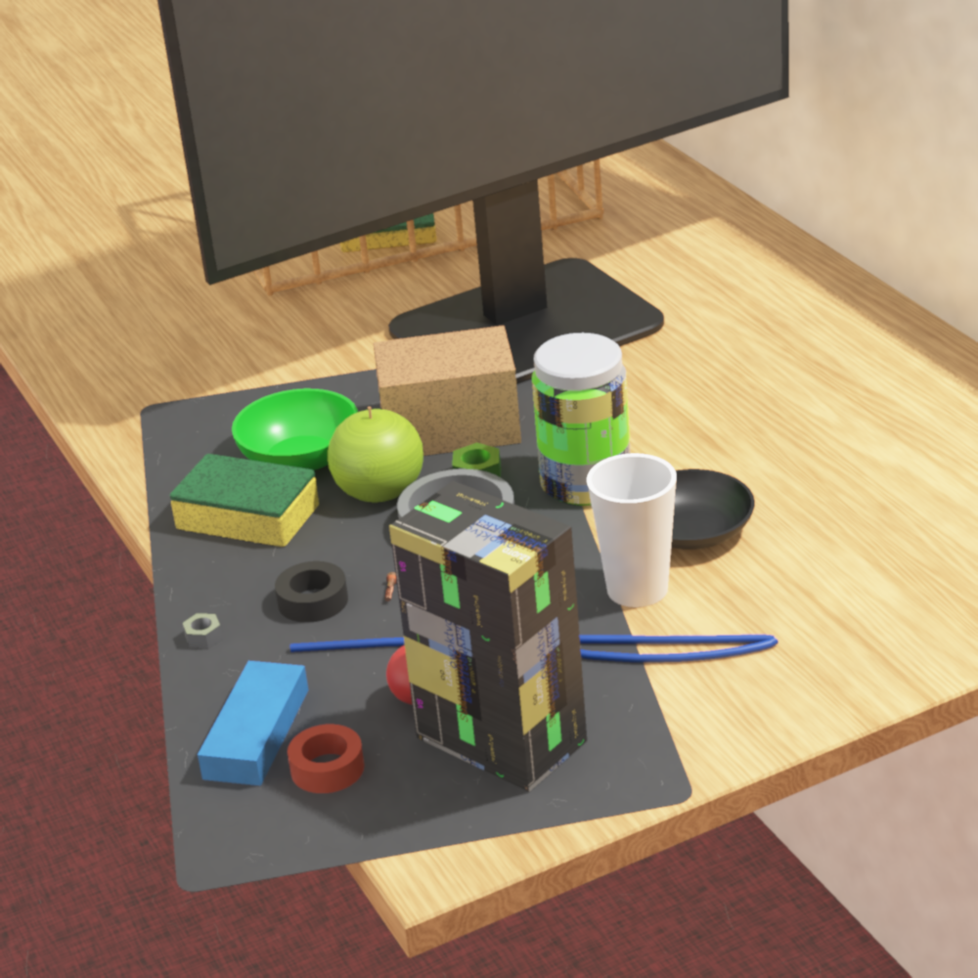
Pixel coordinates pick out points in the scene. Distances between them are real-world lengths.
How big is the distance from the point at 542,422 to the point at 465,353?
0.138 metres

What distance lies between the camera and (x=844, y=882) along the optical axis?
99.33 inches

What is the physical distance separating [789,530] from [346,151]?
0.493 metres

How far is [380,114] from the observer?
72.21 inches

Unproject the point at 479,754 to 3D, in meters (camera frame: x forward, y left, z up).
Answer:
(1.494, 0.006, -0.183)

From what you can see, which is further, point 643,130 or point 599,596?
point 643,130

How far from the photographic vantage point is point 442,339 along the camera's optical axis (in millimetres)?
1865

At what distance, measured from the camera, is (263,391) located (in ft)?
6.439

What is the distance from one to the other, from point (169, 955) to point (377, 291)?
2.996 feet

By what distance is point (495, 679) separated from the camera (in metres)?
1.440

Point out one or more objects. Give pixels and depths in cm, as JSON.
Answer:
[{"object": "monitor", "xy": [448, 130], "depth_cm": 187.5}]

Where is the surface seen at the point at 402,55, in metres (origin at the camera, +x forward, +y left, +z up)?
(1.819, 0.072, 0.363)

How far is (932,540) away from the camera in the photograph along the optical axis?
1686 millimetres

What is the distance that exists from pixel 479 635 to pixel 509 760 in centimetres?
10.1

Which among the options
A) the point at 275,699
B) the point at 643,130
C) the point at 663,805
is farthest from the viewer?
the point at 643,130

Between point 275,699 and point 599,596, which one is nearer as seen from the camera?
point 275,699

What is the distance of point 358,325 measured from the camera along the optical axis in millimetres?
2054

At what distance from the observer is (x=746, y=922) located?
2.534 m
